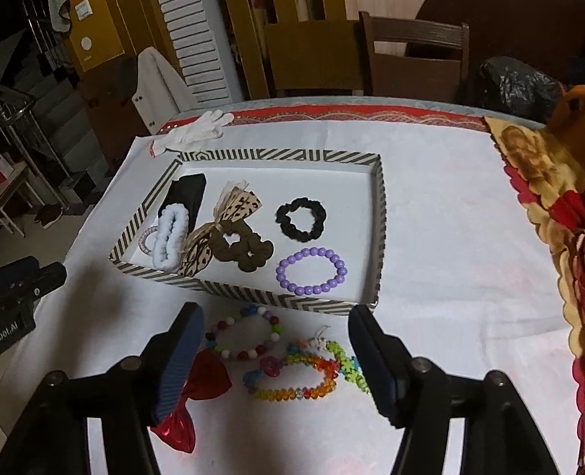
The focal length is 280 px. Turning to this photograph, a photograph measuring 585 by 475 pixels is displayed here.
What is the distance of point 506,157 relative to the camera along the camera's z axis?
0.39 meters

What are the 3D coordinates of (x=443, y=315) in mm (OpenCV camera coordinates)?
(159, 81, 256)

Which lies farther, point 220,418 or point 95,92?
point 95,92

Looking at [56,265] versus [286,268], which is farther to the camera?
[286,268]

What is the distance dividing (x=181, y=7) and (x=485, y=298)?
4.086 feet

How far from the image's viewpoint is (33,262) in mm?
161

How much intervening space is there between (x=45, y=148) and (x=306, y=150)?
7.800ft

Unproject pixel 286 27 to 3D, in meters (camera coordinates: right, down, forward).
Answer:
(-0.007, -0.734, 0.785)

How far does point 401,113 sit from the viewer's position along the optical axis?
1.679 ft

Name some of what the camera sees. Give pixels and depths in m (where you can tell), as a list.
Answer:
- white glove [194,131]: 0.544 m
- striped tray [379,239]
- tabletop [447,243]: 0.310 m
- rainbow bracelet [293,381]
- patterned blanket [584,220]
- red bow [208,378]: 0.219 m

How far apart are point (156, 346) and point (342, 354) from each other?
7.72 inches

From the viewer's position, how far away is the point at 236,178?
426mm

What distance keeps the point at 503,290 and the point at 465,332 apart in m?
0.08

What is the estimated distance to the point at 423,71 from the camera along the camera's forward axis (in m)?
0.75

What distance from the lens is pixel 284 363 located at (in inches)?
9.64

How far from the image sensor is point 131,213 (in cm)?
41.9

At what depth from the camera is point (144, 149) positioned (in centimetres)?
55.4

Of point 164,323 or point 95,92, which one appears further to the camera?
point 95,92
